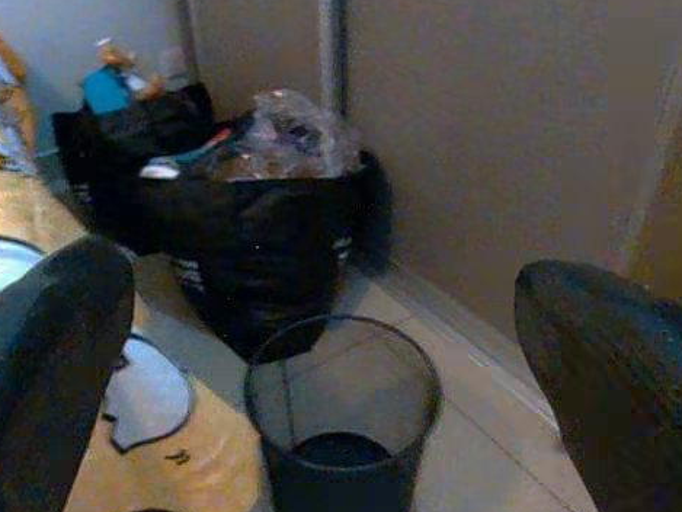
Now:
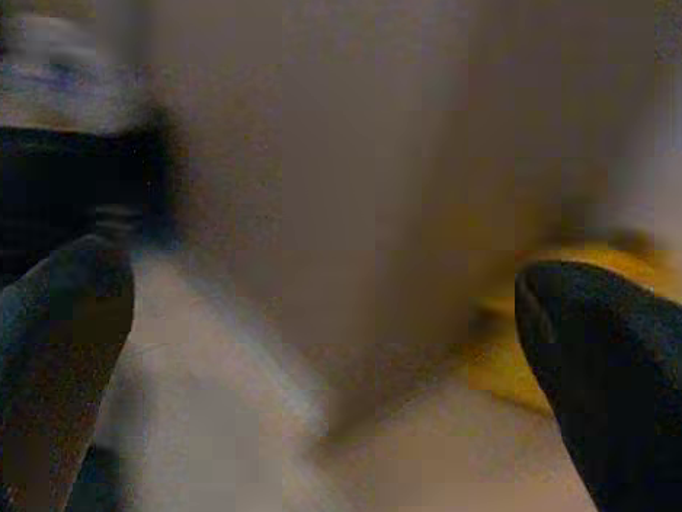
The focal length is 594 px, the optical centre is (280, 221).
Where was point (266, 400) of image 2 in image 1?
[497, 394]
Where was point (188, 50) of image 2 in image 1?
[394, 101]
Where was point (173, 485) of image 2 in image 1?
[432, 465]
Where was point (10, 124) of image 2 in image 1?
[262, 178]
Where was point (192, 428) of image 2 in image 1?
[437, 419]
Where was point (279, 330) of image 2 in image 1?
[501, 331]
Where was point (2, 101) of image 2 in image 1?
[248, 162]
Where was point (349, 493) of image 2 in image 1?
hidden
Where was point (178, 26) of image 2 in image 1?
[383, 83]
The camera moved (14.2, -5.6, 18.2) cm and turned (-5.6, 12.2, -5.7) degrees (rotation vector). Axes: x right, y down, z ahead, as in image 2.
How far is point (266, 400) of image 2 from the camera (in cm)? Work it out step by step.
Same point in image 1: (497, 394)
Lens distortion: small
Corrected for the turn = (497, 394) rotated by (5.6, -12.2, 5.7) degrees = (345, 339)
Shift in x = 345 - 266 = 79 px
Pixels from centre = 345 - 280 = 65 px
Depth = (focal length * move right - pixels from centre * move ahead) / shift = (594 * 14.2 - 65 * 18.2) / 79 = (8434.8 - 1183) / 79 = 7251.8 / 79 = 91.8 cm
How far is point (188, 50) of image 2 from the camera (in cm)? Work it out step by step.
Same point in image 1: (394, 101)
Lens distortion: small
Corrected for the turn = (394, 101) rotated by (5.6, -12.2, 5.7) degrees = (282, 48)
Shift in x = 282 - 188 = 94 px
Pixels from centre = 282 - 280 = 2 px
Depth = (focal length * move right - pixels from centre * move ahead) / shift = (594 * 14.2 - 2 * 18.2) / 94 = (8434.8 - 36.4) / 94 = 8398.4 / 94 = 89.3 cm
